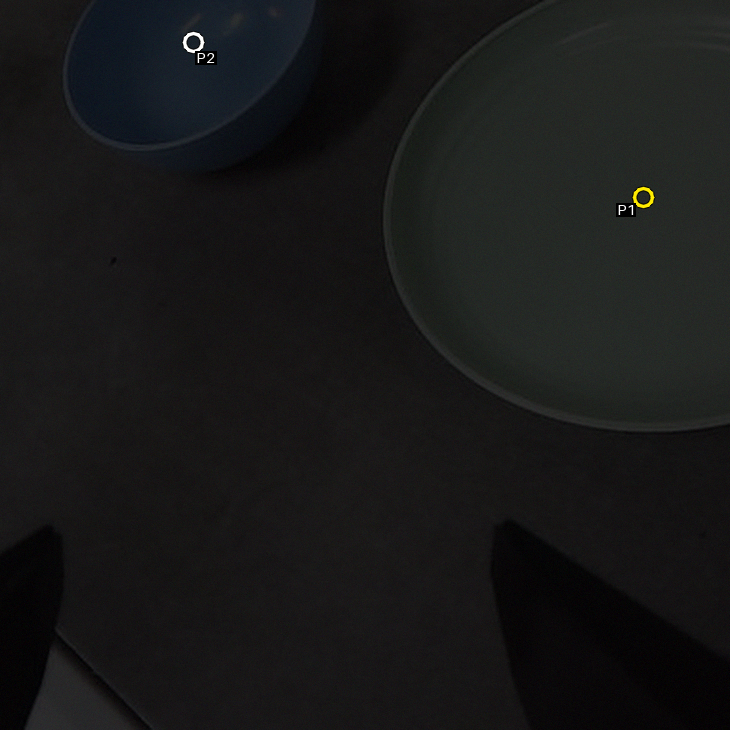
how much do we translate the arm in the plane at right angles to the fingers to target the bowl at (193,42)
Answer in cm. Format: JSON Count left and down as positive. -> {"left_cm": 4.5, "down_cm": -5.7}
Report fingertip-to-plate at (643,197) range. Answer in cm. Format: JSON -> {"estimate_cm": 28.1}
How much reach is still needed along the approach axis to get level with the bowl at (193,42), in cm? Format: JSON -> {"estimate_cm": 39.1}
